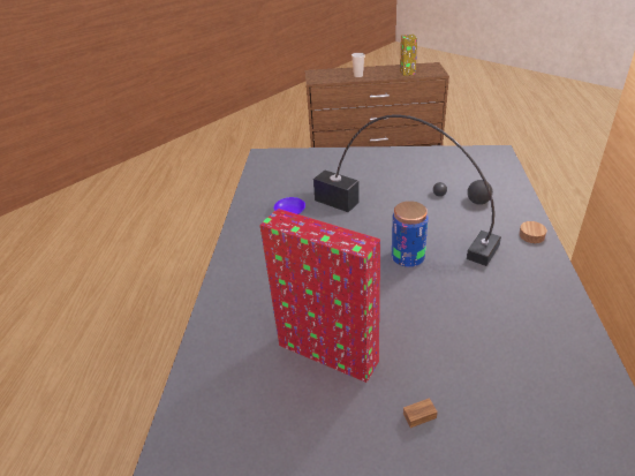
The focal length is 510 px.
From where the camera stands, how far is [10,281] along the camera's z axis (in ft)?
8.46

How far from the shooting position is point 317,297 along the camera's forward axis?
0.86 meters

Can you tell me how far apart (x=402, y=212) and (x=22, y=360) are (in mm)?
1850

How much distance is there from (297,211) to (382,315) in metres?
0.42

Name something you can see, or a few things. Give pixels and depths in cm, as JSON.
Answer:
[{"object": "jar", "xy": [409, 233], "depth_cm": 109.5}, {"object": "box", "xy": [324, 291], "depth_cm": 83.8}, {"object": "ball", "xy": [478, 193], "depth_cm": 129.5}, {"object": "block", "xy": [420, 413], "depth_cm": 85.3}]

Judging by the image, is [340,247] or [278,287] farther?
[278,287]

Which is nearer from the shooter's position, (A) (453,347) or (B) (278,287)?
(B) (278,287)

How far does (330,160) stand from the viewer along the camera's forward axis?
1.57m

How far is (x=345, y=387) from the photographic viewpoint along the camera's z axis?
925 mm

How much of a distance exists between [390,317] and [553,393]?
33.3 cm

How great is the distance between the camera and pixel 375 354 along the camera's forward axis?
3.035 feet

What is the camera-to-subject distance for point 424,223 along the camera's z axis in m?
1.09

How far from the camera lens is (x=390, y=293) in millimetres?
1102

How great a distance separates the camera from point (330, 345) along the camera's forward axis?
3.015 ft

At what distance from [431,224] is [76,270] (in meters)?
2.00

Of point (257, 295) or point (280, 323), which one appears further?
point (257, 295)

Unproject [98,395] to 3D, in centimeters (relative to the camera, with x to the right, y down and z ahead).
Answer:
(-83.0, 59.9, 202.0)

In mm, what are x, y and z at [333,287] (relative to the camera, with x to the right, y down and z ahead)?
(26, 80, 821)
